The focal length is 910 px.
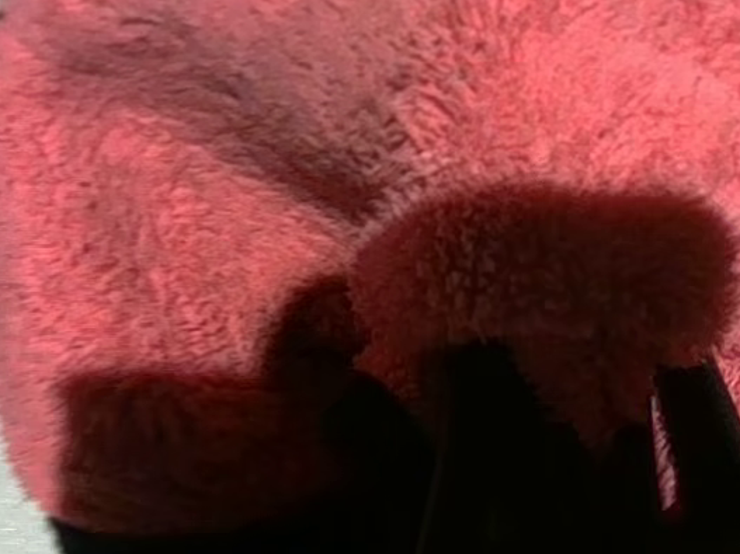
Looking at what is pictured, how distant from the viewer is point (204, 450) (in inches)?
4.98

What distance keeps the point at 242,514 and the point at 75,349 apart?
32 mm

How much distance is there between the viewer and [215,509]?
0.421ft

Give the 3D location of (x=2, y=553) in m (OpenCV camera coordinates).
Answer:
(-0.052, 0.040, 0.137)

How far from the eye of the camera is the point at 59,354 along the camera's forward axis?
0.13 metres

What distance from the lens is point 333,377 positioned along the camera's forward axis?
127 mm

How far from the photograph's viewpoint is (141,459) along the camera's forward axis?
0.13 metres

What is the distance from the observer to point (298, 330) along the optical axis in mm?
126

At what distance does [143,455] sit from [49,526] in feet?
0.07

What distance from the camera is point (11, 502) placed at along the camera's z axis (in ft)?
0.45

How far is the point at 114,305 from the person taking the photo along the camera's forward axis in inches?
4.97

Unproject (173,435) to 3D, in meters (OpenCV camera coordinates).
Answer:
(-0.026, 0.022, 0.126)

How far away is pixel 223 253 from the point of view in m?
0.13

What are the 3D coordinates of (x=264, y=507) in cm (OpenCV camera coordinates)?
(-1.4, 3.2, 12.8)
